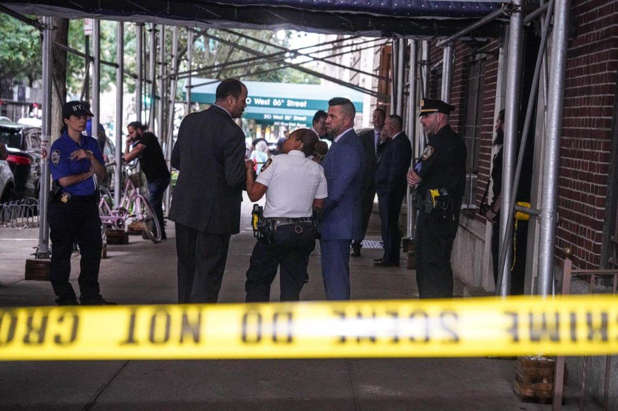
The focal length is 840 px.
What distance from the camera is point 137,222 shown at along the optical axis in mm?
12656

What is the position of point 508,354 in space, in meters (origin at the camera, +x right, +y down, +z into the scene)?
(1.37, 1.02, 5.74)

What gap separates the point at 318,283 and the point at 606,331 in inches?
198

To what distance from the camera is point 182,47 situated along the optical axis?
35.5 meters

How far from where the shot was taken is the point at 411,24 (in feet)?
24.5

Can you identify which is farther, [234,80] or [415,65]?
[415,65]

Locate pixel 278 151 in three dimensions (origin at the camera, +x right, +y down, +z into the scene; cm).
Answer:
(-39, -69, 1074)

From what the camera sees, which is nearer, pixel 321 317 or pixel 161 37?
pixel 321 317

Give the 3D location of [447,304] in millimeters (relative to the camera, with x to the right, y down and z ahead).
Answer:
(845, 602, 5090)

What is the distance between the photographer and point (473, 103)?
1073cm

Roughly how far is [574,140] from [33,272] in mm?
5426

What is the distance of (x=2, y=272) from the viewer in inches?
355

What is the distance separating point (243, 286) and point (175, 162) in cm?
290

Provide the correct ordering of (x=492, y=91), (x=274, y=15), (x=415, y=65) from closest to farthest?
(x=274, y=15)
(x=492, y=91)
(x=415, y=65)

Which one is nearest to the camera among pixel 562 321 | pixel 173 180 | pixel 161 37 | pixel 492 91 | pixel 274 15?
pixel 562 321

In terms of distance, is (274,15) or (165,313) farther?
(274,15)

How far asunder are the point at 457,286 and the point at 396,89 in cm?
582

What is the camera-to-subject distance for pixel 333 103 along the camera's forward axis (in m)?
6.37

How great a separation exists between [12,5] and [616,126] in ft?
16.3

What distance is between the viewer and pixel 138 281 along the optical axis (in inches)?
352

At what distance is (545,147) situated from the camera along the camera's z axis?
524cm

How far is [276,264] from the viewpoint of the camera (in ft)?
20.2

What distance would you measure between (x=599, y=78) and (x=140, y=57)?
977cm
